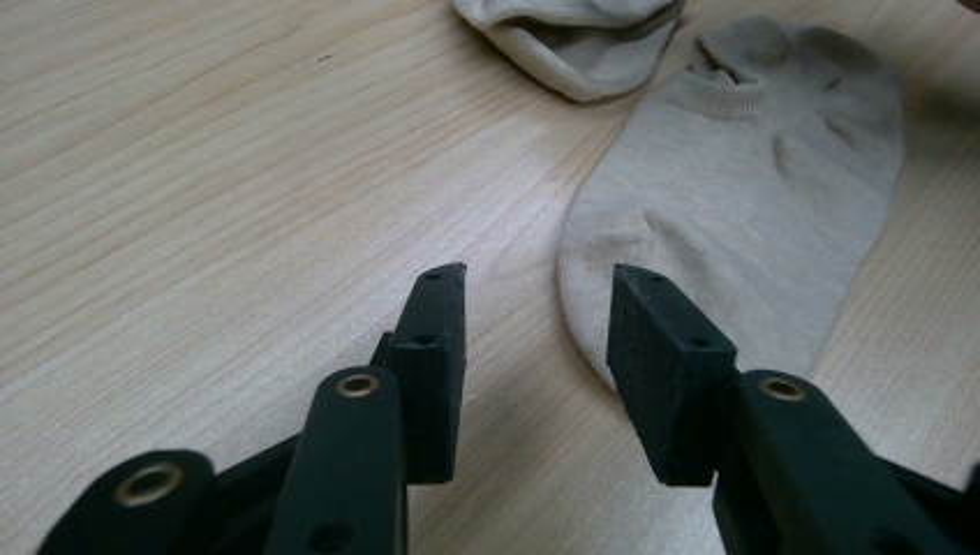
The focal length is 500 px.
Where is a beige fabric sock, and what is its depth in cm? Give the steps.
Location: (733, 200)
Edges: (611, 152), (853, 273)
Apparent size = √((853 - 611)² + (273 - 152)²) = 271 px
Physical size ≈ 8.5 cm
Depth = focal length × physical size / apparent size = 500 × 8.5 / 271 = 15.7 cm
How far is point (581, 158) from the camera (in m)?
0.171
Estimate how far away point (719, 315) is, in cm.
13.8
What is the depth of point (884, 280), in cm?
15.7
